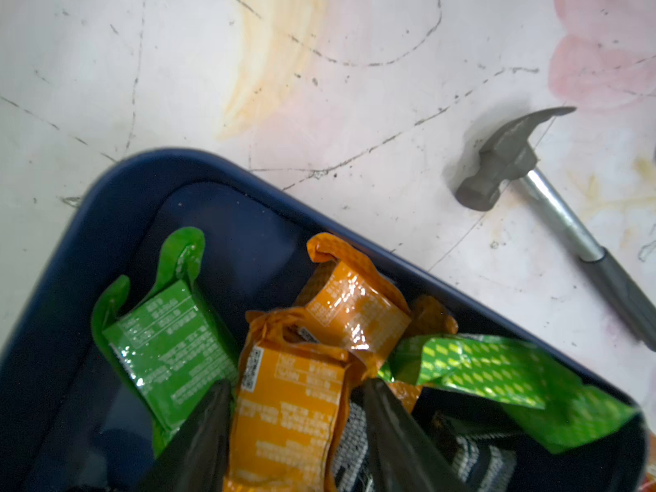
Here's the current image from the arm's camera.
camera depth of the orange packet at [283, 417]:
3.2 in.
